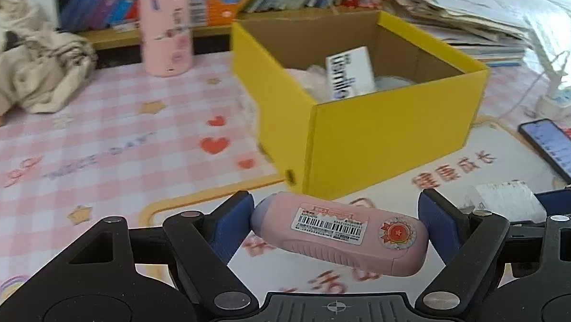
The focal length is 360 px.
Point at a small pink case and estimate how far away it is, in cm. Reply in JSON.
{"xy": [370, 240], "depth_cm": 12.3}
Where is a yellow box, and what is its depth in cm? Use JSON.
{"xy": [333, 149], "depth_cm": 31.2}
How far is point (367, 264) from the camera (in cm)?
12.0
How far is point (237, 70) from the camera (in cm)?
43.5
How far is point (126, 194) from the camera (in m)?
0.311
